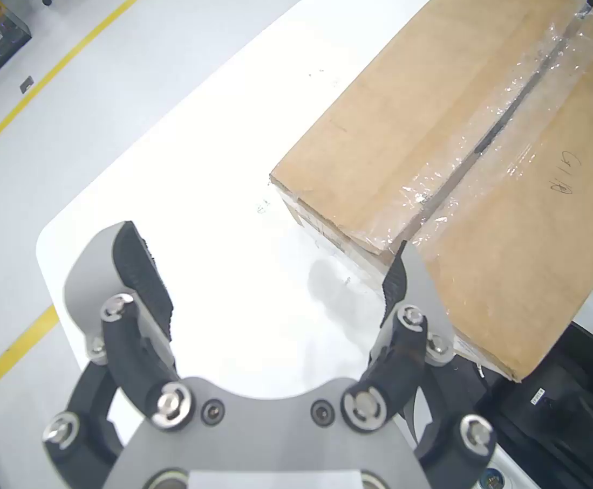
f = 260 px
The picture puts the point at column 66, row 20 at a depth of 1417 mm.
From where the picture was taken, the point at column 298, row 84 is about 415 mm away.
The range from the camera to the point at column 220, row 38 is 1188 mm.
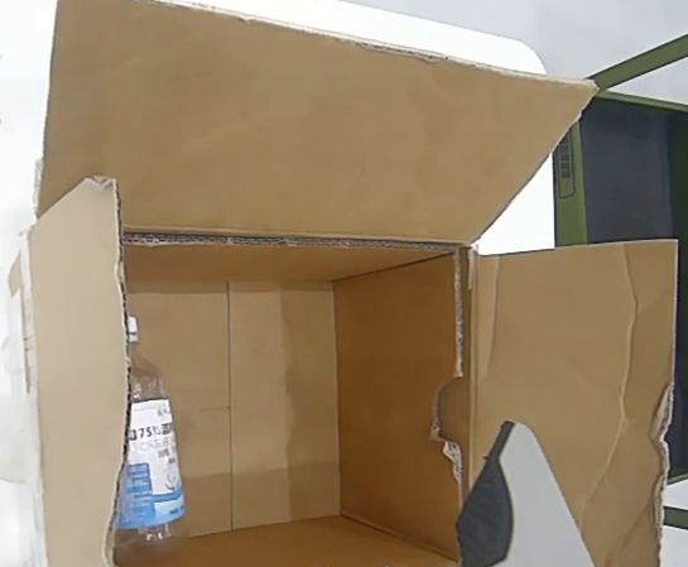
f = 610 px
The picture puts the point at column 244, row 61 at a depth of 281 mm.
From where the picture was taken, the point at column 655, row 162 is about 1240 mm away.
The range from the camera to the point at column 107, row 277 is 214 mm.
